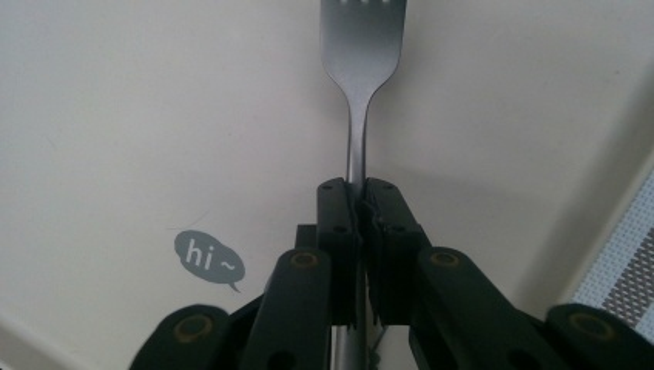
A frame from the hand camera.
[INFO] the surface at <633, 128> z distance from camera (mm): 100
[INFO] estimated depth of the surface at <400, 161> (mm): 120
[INFO] the surface at <367, 167> camera depth (mm): 122
[INFO] depth reading for the surface at <295, 73> (mm): 125
[INFO] depth to the surface at <633, 218> (mm): 108
[INFO] the surface at <361, 122> vs the surface at <204, 108> closest: surface at <361, 122>
[INFO] the surface at <633, 218> distance from the surface at <204, 108> (mm): 155
